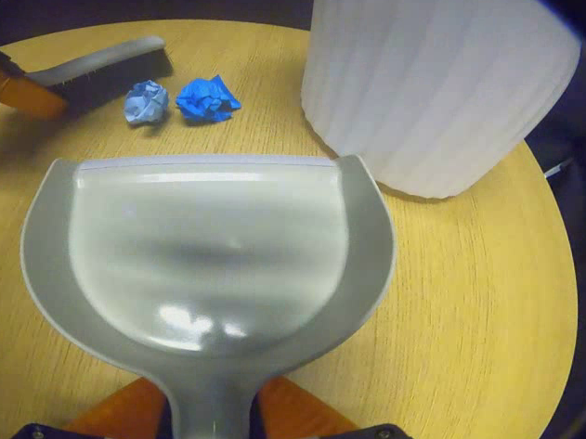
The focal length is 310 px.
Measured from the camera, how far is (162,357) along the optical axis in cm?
12.8

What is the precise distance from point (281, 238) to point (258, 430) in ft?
0.427

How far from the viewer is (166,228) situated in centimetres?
17.4

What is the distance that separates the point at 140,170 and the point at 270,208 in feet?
0.304

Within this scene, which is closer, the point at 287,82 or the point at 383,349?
the point at 383,349

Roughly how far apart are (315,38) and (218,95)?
0.331 ft

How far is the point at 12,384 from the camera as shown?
9.8cm

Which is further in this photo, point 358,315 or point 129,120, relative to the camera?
point 129,120

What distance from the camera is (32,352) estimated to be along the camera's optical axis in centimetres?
11.6

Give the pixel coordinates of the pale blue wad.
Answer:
[146,101]

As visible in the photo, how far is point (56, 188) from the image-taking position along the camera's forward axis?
0.478 feet

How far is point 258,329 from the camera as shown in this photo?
0.524 feet

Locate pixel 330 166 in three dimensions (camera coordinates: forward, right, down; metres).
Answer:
(0.212, 0.028, -0.043)

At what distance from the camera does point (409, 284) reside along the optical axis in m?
0.203

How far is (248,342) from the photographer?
15.5 cm

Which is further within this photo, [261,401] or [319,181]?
[319,181]

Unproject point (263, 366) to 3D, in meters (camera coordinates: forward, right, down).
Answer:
(0.129, -0.011, 0.081)

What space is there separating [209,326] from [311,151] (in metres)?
0.180
